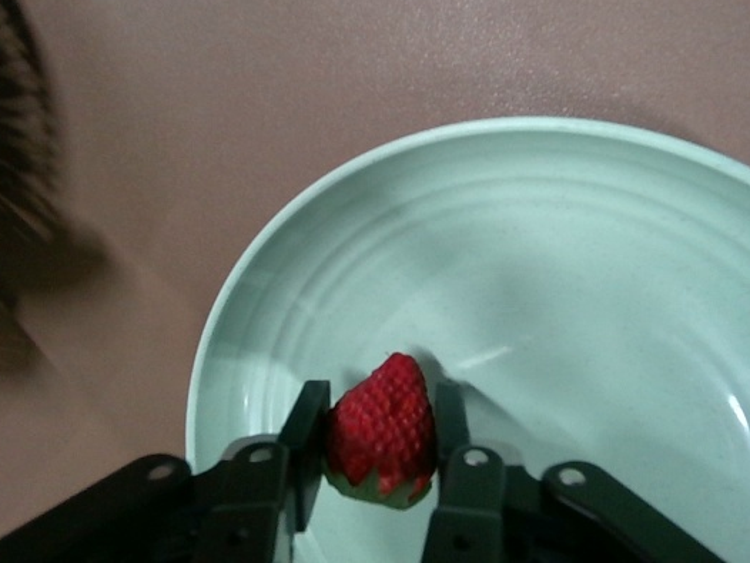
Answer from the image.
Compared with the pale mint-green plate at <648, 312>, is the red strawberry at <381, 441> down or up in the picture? Down
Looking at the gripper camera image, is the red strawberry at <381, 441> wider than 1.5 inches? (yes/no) No
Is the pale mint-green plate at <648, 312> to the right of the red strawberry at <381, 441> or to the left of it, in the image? Right
